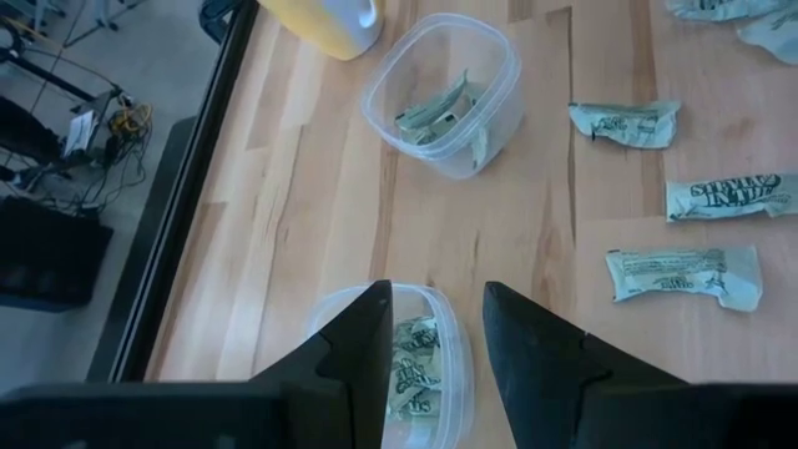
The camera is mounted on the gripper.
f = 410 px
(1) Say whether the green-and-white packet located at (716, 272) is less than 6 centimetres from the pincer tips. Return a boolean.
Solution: False
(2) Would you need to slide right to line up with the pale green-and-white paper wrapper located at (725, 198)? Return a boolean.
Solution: True
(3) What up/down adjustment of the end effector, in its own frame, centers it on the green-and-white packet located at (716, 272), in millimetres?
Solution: Down 22 millimetres.
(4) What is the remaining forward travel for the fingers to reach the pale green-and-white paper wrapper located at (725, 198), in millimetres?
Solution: ~76 millimetres.
